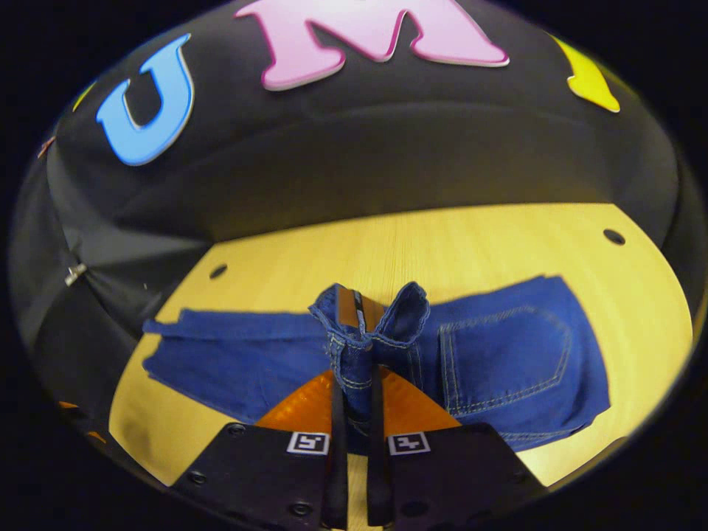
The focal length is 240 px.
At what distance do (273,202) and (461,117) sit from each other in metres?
0.391

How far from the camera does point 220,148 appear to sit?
0.327 meters

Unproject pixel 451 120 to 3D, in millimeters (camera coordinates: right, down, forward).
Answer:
(153, -257, 280)

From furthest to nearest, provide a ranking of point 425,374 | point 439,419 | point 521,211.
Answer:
point 521,211
point 425,374
point 439,419

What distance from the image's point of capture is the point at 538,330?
16.9cm

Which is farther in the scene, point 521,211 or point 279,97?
point 521,211

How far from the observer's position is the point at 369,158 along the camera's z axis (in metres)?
0.359

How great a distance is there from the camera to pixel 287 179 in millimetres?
399

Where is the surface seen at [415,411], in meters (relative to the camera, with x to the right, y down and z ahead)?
(0.029, 0.075, 0.086)

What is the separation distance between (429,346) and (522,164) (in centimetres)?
39.9

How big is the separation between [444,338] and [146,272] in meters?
0.673

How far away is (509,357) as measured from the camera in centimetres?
16.2

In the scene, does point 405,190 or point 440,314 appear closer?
point 440,314

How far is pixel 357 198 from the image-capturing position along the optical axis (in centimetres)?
43.8

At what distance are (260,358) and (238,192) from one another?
1.199 feet

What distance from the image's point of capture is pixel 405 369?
0.596 feet

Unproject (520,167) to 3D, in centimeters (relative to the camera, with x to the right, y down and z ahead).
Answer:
(30.9, -20.9, 32.1)

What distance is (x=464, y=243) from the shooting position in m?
0.348

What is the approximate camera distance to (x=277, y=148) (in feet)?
1.125

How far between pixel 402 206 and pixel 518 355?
369 millimetres

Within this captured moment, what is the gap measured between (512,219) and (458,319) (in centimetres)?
29.2

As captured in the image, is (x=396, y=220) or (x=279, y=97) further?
(x=396, y=220)

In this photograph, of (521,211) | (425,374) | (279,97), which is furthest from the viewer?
(521,211)
